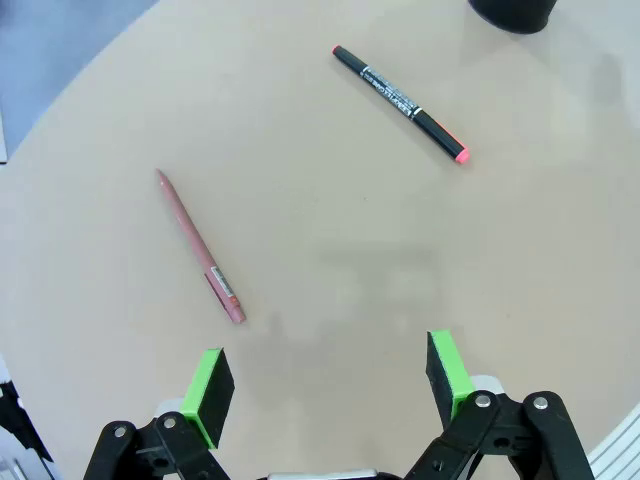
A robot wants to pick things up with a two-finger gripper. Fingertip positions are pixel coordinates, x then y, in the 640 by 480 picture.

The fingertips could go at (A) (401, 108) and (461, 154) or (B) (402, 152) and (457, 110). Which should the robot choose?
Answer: B

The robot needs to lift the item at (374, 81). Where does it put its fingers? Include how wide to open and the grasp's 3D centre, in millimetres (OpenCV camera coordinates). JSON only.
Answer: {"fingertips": [[382, 115], [411, 88]], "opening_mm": 33, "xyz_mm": [58, -108, 254]}

